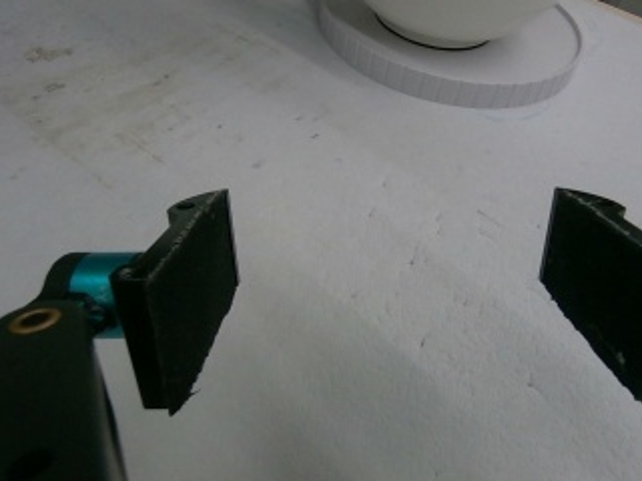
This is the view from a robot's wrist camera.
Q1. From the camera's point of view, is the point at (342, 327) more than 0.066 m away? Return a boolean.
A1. true

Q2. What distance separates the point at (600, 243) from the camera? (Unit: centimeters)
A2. about 8.6 cm

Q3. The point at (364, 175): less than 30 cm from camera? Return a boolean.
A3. true

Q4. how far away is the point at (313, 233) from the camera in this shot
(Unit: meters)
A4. about 0.172 m

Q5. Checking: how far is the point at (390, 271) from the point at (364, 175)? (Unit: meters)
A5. about 0.051 m

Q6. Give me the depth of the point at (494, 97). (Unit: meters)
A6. about 0.227 m

